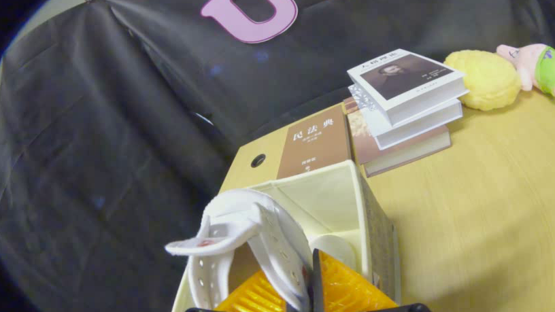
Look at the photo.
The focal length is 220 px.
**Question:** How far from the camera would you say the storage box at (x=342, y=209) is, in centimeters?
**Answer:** Close to 24.1 cm.

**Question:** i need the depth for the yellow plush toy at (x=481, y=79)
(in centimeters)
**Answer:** 24.6 cm from the camera.

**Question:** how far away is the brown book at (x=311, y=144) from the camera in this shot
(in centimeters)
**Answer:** The camera is 50.0 cm from the brown book at (x=311, y=144).

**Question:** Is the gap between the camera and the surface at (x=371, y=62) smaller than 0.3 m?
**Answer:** nope

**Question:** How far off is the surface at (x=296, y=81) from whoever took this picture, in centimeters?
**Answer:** About 84.1 cm.

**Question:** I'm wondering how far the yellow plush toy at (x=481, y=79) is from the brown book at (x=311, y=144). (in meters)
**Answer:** About 0.399 m apart.

